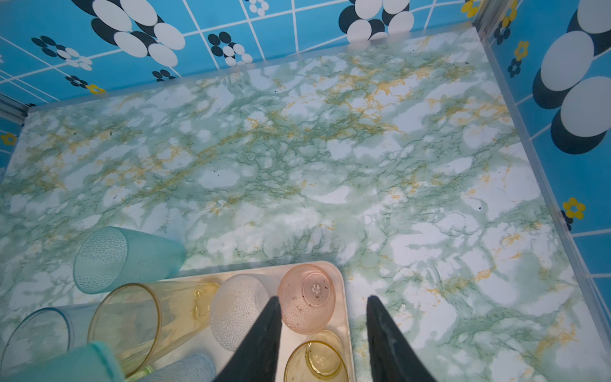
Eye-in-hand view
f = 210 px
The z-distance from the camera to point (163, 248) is 33.7 cm.
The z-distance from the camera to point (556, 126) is 35.7 cm.
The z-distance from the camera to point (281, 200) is 39.0 cm.
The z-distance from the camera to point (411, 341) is 30.2 cm.
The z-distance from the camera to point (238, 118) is 45.8 cm.
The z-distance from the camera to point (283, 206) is 38.7 cm.
